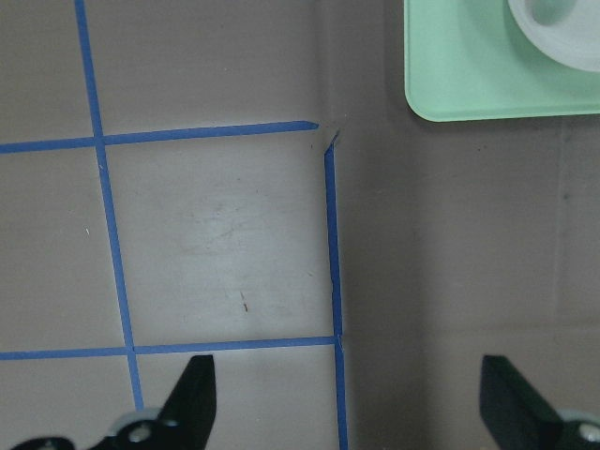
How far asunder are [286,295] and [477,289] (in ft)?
0.681

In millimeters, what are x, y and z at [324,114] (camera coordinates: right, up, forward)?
(23, 114, 442)

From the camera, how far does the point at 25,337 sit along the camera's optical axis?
49.4cm

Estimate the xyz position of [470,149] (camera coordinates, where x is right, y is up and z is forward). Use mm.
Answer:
(171, 79, 445)

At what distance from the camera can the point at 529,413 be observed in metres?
0.113

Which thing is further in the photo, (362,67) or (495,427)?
(362,67)

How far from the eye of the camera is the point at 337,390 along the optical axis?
497mm

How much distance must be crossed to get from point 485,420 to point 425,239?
1.088 ft

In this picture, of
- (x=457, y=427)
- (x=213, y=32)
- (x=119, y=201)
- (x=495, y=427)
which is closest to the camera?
(x=495, y=427)

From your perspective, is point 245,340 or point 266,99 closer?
point 266,99

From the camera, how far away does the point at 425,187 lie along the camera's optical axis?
45.3 centimetres

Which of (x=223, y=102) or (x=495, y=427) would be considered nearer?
(x=495, y=427)

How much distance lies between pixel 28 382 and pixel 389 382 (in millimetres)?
418

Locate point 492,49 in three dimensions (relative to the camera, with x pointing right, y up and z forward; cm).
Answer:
(18.5, 17.3, 42.2)

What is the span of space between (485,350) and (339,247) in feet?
0.658

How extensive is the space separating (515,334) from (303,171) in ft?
0.964

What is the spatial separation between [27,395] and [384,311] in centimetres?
42.7

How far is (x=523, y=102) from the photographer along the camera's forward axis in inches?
16.95

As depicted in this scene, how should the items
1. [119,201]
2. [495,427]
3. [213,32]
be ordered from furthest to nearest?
1. [119,201]
2. [213,32]
3. [495,427]

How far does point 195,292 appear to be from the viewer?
0.480m

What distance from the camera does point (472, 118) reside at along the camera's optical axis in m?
0.424

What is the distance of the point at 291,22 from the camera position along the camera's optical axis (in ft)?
1.401

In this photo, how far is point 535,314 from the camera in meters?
0.474
